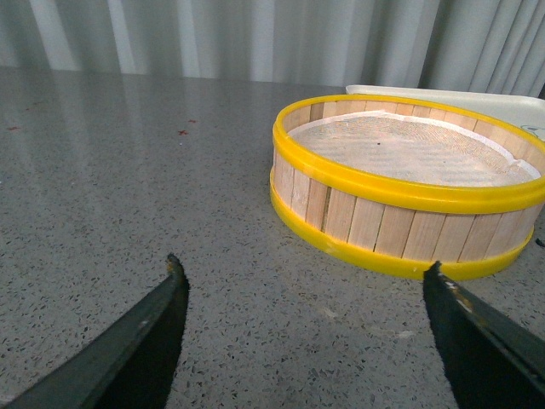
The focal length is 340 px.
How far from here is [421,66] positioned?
702mm

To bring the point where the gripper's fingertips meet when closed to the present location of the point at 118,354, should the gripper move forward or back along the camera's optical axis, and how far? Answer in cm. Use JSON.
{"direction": "back", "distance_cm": 3.6}

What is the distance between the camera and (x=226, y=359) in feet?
0.549

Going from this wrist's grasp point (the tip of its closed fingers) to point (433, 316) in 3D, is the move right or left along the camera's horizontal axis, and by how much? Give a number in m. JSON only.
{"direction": "right", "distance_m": 0.036}

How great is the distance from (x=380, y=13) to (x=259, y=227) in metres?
0.607

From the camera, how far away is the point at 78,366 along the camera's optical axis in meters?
0.063

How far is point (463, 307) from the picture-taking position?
8.0 cm

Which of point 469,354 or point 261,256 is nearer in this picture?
point 469,354

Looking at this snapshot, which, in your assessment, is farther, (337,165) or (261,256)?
(261,256)

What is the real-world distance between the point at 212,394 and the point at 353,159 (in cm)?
23.2

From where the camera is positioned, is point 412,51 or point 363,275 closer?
point 363,275

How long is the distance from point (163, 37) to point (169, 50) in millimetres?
26

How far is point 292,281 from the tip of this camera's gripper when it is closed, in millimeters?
117

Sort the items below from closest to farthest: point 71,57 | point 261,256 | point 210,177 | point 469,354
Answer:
point 469,354, point 261,256, point 210,177, point 71,57

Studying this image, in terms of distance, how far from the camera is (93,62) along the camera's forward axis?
753mm

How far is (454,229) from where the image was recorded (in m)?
0.204

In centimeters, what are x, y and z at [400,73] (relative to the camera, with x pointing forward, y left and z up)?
(69.8, -26.6, 28.1)

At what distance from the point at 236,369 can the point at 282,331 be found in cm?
3.2

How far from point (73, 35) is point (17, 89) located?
19.4 centimetres

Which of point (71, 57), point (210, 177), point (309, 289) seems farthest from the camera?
point (71, 57)

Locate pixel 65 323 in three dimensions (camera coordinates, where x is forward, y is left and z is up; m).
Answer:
(0.181, 0.111, -0.061)

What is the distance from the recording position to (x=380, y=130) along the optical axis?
0.376 metres

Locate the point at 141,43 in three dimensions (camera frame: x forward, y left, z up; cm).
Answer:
(70.7, 27.4, 34.7)

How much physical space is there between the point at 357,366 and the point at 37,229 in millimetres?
240

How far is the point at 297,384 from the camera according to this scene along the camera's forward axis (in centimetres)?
15.7

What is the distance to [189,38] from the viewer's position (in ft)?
2.265

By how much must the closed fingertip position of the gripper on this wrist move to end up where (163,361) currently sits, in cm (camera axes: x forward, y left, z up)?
(-1.9, 3.5, -1.6)
